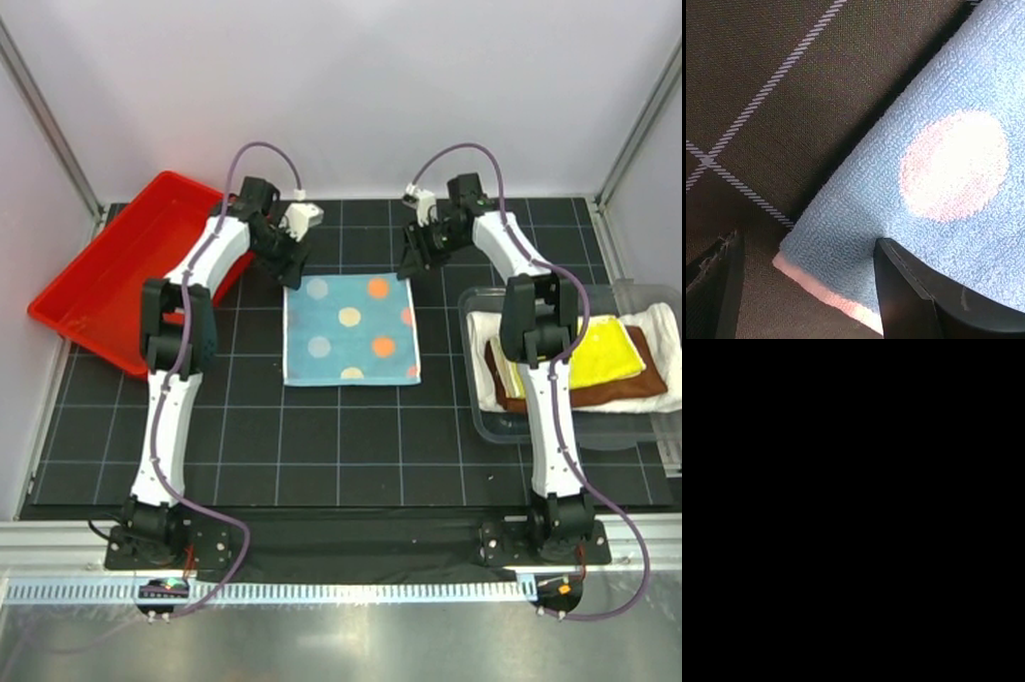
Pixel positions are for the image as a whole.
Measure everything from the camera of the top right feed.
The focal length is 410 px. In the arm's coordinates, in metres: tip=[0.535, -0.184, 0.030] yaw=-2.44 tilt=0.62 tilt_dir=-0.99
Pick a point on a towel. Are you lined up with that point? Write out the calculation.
Towel: at (1024, 129)
Spot straight below the gripper: (808, 239)
Offset right in the image ≈ 0.081 m
Offset up in the image ≈ 0.040 m
Image right, in the arm's axes = (cos(yaw), sin(yaw)) = (cos(-2.44), sin(-2.44)) = (-0.764, -0.645)
Image up, in the arm's axes = (-sin(yaw), cos(yaw)) = (0.645, -0.764)
Move = offset right × image right + offset up × image up = 0.081 × (-0.764, -0.645) + 0.040 × (0.645, -0.764) = (-0.036, -0.083) m
New position = tip + move = (0.535, -0.184) + (-0.036, -0.083) = (0.499, -0.267) m
Length of the move = √((-0.036)² + (-0.083)²) = 0.090 m
Lined up (within 0.02 m)? 0.090 ≥ 0.02, so no
